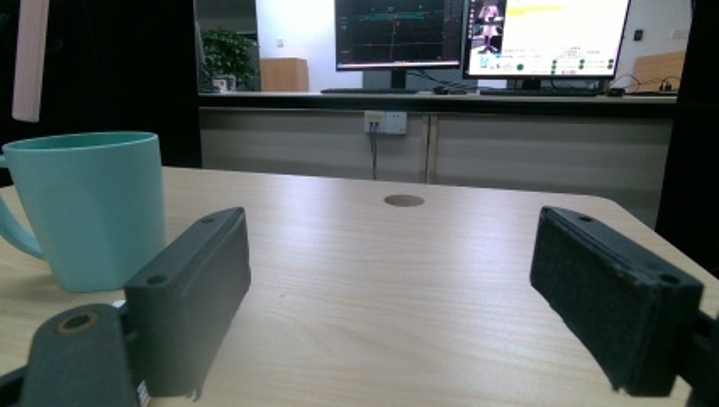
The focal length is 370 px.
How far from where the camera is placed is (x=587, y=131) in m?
1.32

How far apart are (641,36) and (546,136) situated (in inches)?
85.73

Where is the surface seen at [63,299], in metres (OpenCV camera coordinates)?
(-0.197, 0.064, 0.244)

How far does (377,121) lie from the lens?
1.46 meters

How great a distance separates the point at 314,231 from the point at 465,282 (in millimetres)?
153

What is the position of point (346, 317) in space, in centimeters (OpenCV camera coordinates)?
(-0.7, 7.0, 22.5)

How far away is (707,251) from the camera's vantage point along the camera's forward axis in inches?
36.88

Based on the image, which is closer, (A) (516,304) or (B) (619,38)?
(A) (516,304)

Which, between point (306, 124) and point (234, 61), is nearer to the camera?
point (306, 124)

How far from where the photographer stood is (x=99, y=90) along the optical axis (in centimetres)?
103.5

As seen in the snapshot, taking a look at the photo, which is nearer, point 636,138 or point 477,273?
point 477,273

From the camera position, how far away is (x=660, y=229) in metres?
1.01

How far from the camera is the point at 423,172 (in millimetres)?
1519

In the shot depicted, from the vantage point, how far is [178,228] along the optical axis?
36.8 cm

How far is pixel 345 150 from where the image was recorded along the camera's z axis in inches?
60.90

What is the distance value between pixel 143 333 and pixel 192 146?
1.45m

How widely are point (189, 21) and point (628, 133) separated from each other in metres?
1.60

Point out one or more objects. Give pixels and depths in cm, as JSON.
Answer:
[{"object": "monitors", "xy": [543, 39], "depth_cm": 149.1}]
